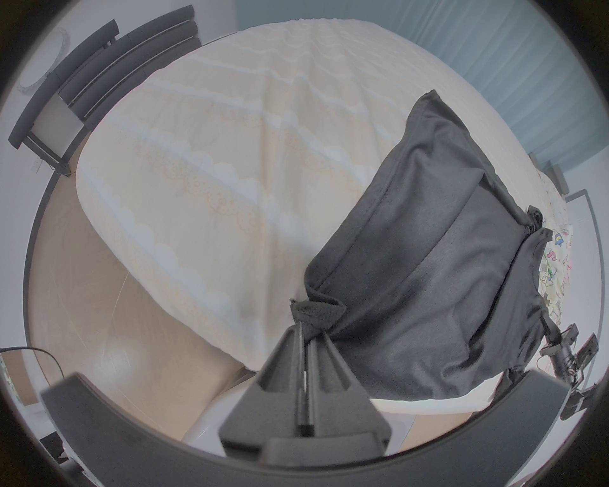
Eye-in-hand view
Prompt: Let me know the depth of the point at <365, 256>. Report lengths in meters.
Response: 0.111 meters.

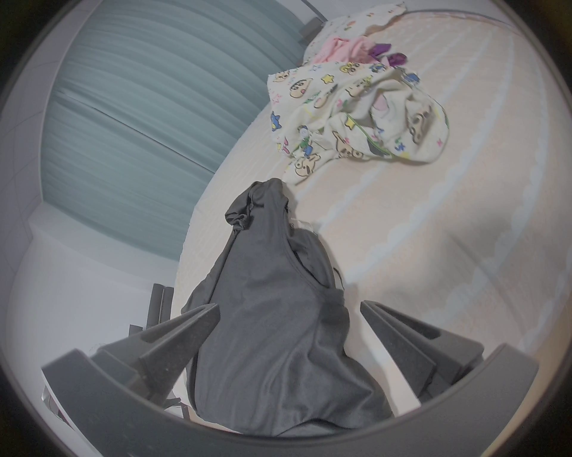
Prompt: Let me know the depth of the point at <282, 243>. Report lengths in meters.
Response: 0.222 meters.

